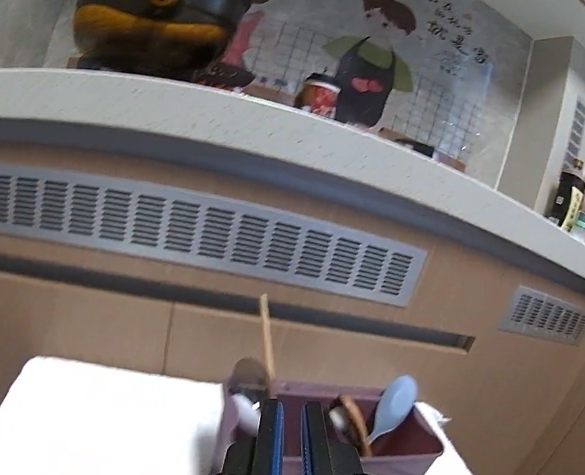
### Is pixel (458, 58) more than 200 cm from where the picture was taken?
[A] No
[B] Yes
[A]

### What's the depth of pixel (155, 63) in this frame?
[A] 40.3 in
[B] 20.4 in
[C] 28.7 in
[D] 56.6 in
[B]

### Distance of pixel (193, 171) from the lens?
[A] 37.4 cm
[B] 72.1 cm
[A]

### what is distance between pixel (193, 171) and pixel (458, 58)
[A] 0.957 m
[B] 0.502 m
[A]

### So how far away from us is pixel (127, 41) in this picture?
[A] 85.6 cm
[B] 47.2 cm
[B]

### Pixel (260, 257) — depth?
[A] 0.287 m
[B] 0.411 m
[B]

